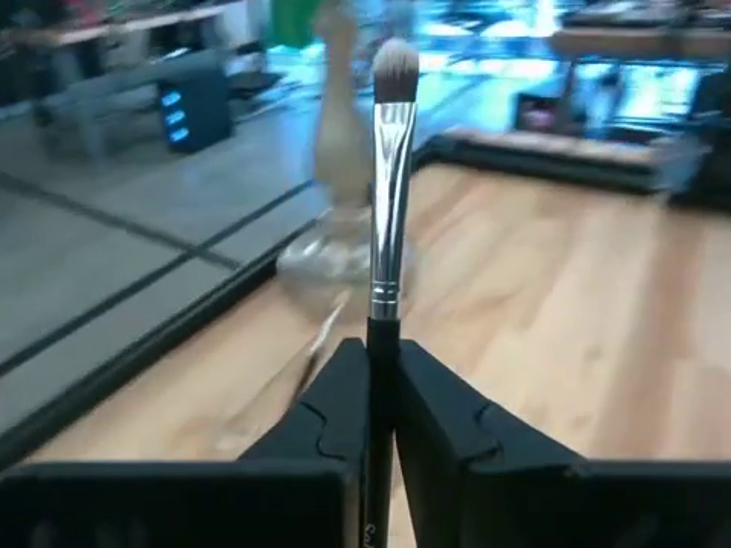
In the real scene, the brush at (383, 198) and the surface at (564, 391) are separated by 320mm, point to point.
In the real scene, the surface at (440, 439) and the surface at (591, 37) are separated by 1939mm, point to point.
In the real scene, the surface at (69, 128) and the surface at (312, 332) are separated by 4184mm, point to point.
In the real scene, the surface at (78, 73) and the surface at (622, 376) are separated by 3710mm, point to point.
Between the surface at (78, 73) and the brush at (383, 198), the object deeper in the scene is the surface at (78, 73).
The z-distance from the camera to the surface at (440, 439) is 68mm.
The camera sees the surface at (69, 128) at a depth of 3730mm.
